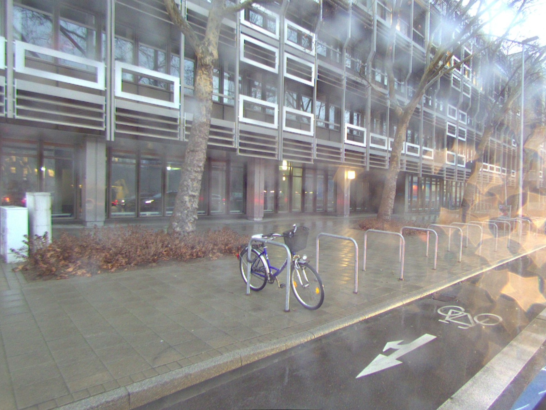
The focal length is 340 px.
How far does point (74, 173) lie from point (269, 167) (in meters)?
11.0

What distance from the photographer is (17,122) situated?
10.3 metres

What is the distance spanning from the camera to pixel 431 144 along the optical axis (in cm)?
3144

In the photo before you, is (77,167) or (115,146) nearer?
(77,167)

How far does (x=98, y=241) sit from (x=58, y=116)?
5.57 m

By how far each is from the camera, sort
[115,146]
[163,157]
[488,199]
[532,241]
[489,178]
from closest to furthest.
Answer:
1. [532,241]
2. [115,146]
3. [163,157]
4. [489,178]
5. [488,199]

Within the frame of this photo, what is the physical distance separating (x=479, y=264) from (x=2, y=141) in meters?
15.9

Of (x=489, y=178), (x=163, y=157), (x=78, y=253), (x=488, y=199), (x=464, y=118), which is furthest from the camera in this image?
(x=488, y=199)

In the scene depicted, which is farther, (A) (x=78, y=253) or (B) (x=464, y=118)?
(B) (x=464, y=118)

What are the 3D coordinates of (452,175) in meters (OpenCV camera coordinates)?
(16.01, -2.58, 29.80)

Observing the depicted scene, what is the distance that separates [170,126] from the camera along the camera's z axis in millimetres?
13441

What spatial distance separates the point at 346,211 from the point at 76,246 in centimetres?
1740

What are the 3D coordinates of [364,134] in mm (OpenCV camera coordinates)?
(5645, -4142, 20611)

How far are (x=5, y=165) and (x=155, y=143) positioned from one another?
17.4 feet

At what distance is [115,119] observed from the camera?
12095 mm

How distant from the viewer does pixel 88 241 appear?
6.91 metres

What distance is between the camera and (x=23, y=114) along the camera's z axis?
379 inches

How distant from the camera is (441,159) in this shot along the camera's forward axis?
101 feet

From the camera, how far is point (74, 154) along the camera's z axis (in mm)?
14117

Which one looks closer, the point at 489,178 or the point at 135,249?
the point at 135,249

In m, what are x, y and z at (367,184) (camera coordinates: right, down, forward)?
(8.23, -1.70, 29.23)

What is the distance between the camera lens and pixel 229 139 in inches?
551

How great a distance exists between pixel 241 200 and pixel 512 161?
42509 millimetres
